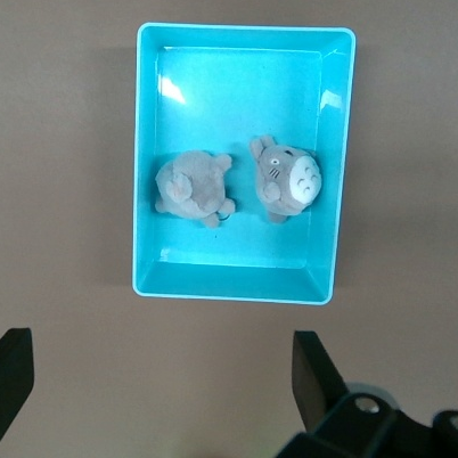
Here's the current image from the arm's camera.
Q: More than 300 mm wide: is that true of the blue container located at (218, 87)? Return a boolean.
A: False
